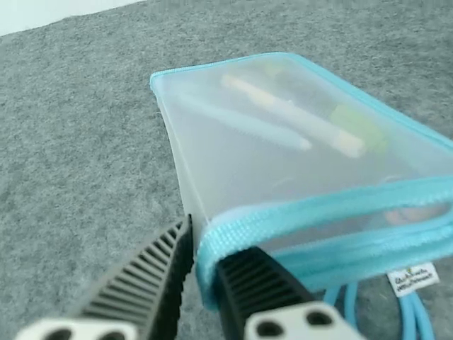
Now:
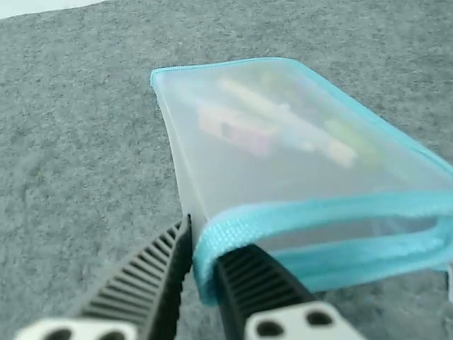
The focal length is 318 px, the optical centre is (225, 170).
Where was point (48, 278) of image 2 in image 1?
[25, 303]
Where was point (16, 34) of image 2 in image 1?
out of view
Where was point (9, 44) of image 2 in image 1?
out of view
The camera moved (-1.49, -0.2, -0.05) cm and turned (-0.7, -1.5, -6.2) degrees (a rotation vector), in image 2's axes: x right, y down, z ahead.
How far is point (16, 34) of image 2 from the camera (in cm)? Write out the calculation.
Same point in image 1: out of view, so can't triangulate
Depth ≈ 35.7 cm
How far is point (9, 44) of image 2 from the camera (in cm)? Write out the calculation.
Same point in image 1: out of view, so can't triangulate
Depth ≈ 34.6 cm
